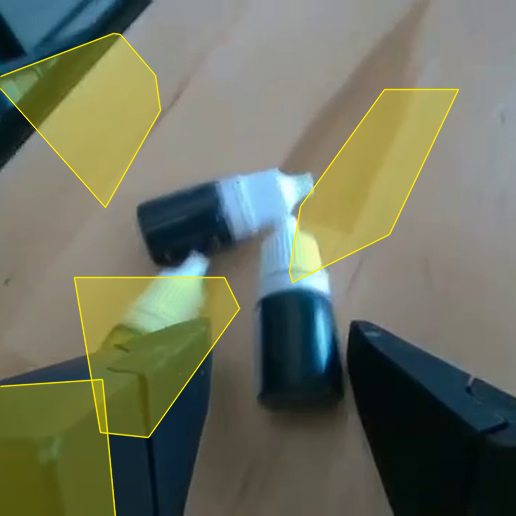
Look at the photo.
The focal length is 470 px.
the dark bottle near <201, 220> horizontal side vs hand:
Left.
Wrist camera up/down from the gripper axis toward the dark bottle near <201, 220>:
Up.
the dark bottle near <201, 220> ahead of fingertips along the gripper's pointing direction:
2.4 cm.
